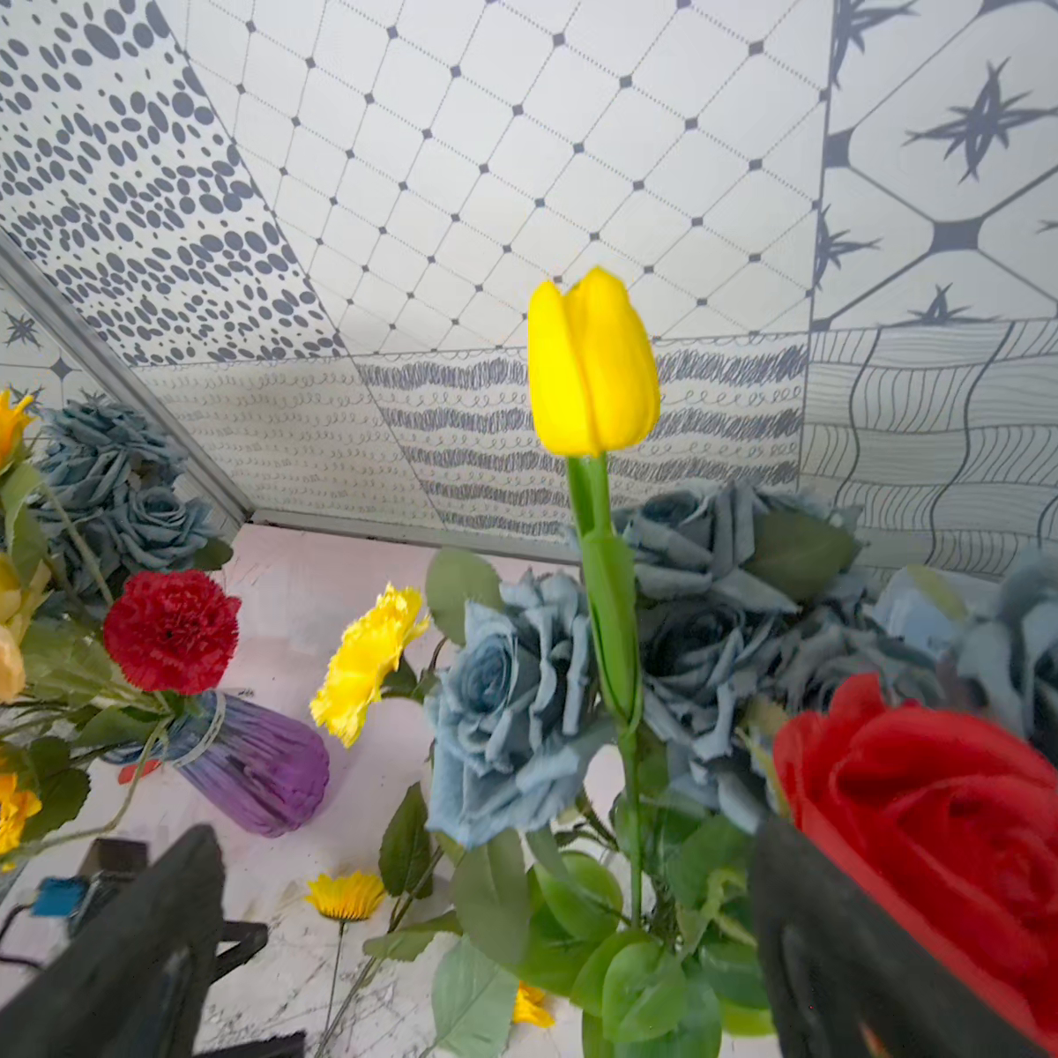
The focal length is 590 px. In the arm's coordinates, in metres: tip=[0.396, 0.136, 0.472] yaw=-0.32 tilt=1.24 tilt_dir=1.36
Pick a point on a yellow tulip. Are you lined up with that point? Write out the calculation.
Yellow tulip: at (591, 367)
Going straight down, the gripper lands at: (643, 1026)
Offset right in the picture ≈ 0.033 m (measured parallel to the ground, though from here the point appears left of the landing spot)
Offset up in the picture ≈ 0.097 m
Picture right, in the arm's axes = (cos(yaw), sin(yaw)) = (cos(-0.32), sin(-0.32)) = (0.949, -0.315)
Picture up, in the arm's axes = (-sin(yaw), cos(yaw)) = (0.315, 0.949)
Move = offset right · picture right + offset up · picture up = 0.033 · (0.949, -0.315) + 0.097 · (0.315, 0.949) = (0.062, 0.082) m
Goal = tip + move = (0.396, 0.136) + (0.062, 0.082) = (0.458, 0.218) m
Distance to move = √(0.062² + 0.082²) = 0.103 m
Lined up (within 0.02 m)? 0.103 ≥ 0.02, so no
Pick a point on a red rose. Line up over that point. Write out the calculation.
Red rose: at (948, 853)
Going straight down, the gripper lands at: (643, 1026)
Offset right in the picture ≈ 0.080 m
Offset up in the picture ≈ 0.007 m
Picture right, in the arm's axes = (cos(yaw), sin(yaw)) = (cos(-0.32), sin(-0.32)) = (0.949, -0.315)
Picture up, in the arm's axes = (-sin(yaw), cos(yaw)) = (0.315, 0.949)
Move = offset right · picture right + offset up · picture up = 0.080 · (0.949, -0.315) + 0.007 · (0.315, 0.949) = (0.078, -0.019) m
Goal = tip + move = (0.396, 0.136) + (0.078, -0.019) = (0.474, 0.117) m
Distance to move = √(0.078² + (-0.019)²) = 0.080 m
Lined up to begin with (within 0.02 m)? 0.080 ≥ 0.02, so no
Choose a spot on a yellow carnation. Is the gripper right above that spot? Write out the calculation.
Yellow carnation: at (365, 660)
Going straight down, the gripper lands at: (643, 1026)
Offset right in the picture ≈ -0.088 m
Offset up in the picture ≈ 0.110 m
Picture right, in the arm's axes = (cos(yaw), sin(yaw)) = (cos(-0.32), sin(-0.32)) = (0.949, -0.315)
Picture up, in the arm's axes = (-sin(yaw), cos(yaw)) = (0.315, 0.949)
Move = offset right · picture right + offset up · picture up = -0.088 · (0.949, -0.315) + 0.110 · (0.315, 0.949) = (-0.049, 0.132) m
Goal = tip + move = (0.396, 0.136) + (-0.049, 0.132) = (0.347, 0.268) m
Distance to move = √((-0.049)² + 0.132²) = 0.141 m
Lined up (within 0.02 m)? 0.141 ≥ 0.02, so no
